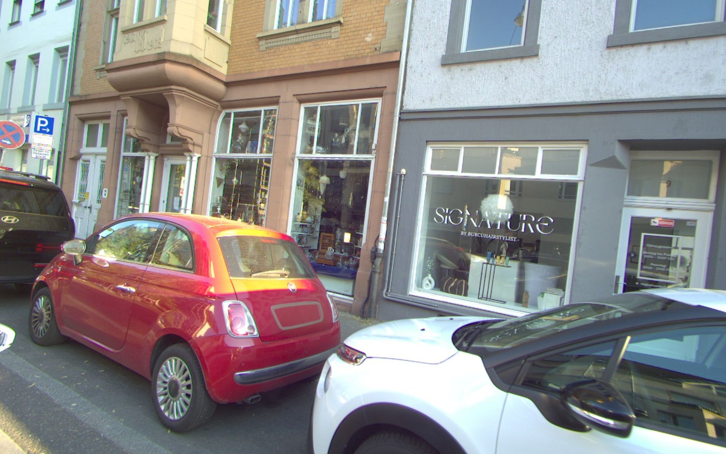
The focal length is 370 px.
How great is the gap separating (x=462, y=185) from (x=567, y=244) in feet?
11.2

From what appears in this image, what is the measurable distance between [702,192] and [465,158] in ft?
10.3

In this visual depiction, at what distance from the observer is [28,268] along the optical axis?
15.7 feet

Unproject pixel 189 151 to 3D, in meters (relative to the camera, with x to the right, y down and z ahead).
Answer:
(-4.08, -1.91, 8.69)

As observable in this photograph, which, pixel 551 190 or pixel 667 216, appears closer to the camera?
pixel 667 216

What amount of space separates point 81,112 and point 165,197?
17.2 ft

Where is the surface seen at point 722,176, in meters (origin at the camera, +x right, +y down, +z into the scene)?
(4.59, -0.75, 4.78)

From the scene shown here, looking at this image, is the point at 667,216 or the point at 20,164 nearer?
the point at 667,216

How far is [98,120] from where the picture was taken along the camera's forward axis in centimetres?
1173

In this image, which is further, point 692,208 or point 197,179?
point 197,179

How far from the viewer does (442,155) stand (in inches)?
254

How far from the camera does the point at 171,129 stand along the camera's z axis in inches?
321

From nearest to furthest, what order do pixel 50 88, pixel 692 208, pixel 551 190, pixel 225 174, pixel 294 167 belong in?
pixel 692 208 < pixel 294 167 < pixel 551 190 < pixel 225 174 < pixel 50 88

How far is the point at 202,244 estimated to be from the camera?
116 inches

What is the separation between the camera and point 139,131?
9128mm

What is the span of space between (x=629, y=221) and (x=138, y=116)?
1033 cm

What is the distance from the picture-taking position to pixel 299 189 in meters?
8.01

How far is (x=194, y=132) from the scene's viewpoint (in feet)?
28.2

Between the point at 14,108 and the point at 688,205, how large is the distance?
20599 millimetres

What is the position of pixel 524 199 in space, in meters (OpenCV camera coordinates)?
(4.48, -1.02, 10.46)

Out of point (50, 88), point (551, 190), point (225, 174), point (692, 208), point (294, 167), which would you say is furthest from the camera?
point (50, 88)

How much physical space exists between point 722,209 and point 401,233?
4.24 m

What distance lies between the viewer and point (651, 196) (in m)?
5.26
